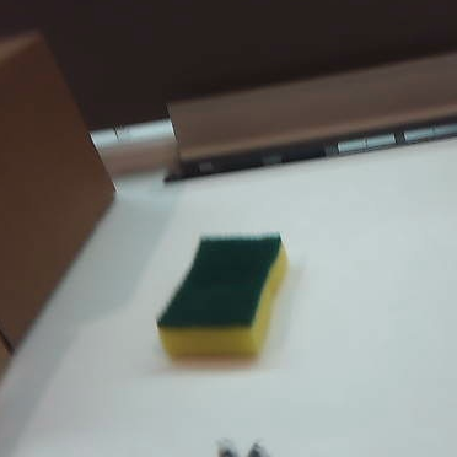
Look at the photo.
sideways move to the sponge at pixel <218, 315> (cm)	left: 5.0
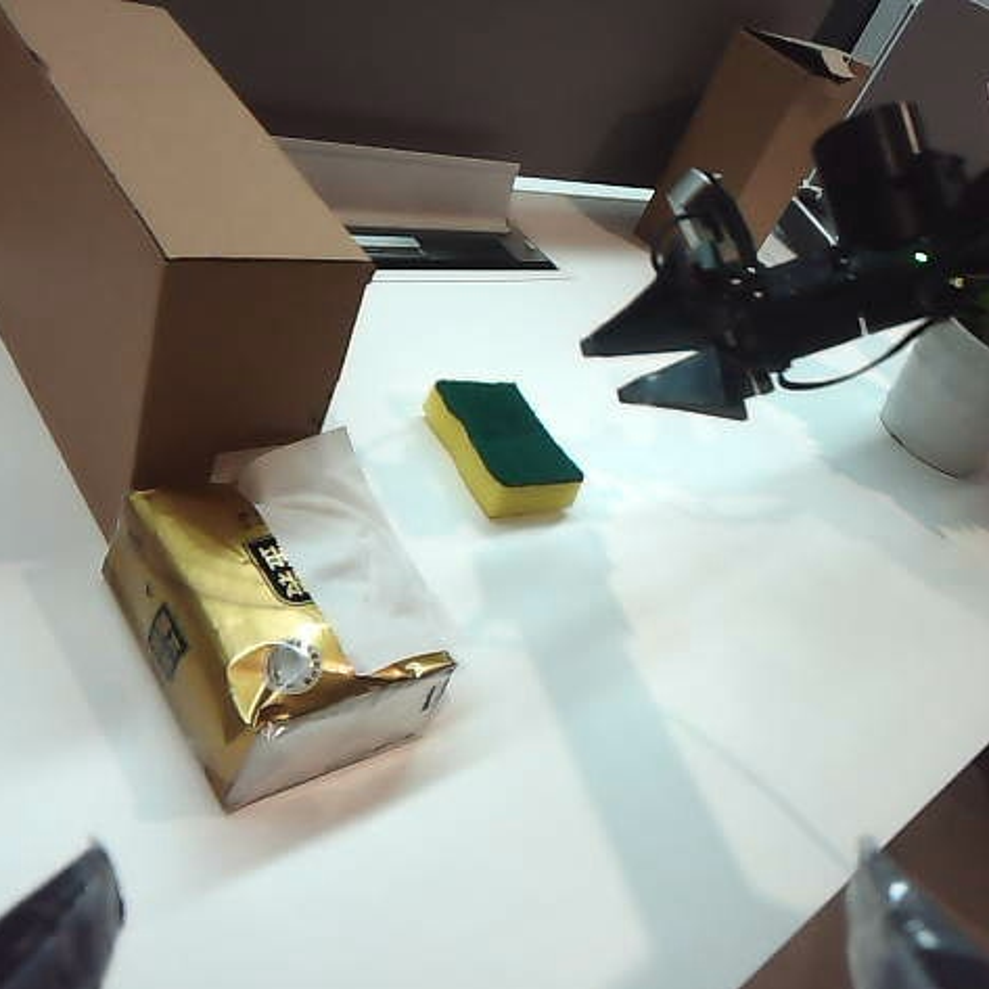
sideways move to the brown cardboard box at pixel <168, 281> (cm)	left: 14.8
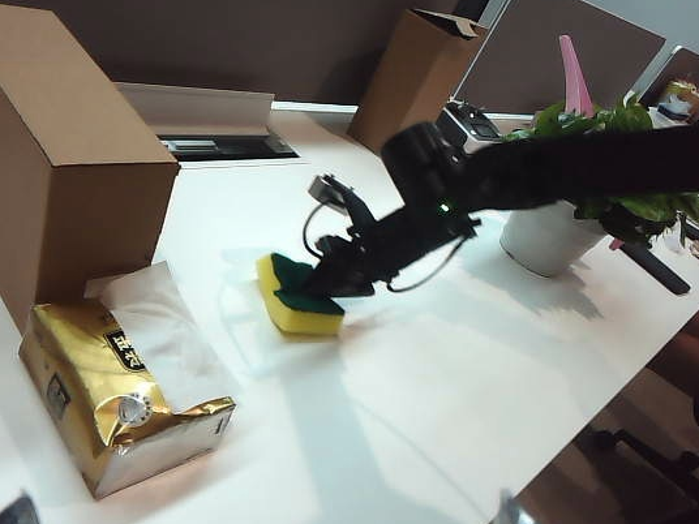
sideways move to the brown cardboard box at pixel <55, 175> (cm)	left: 16.2
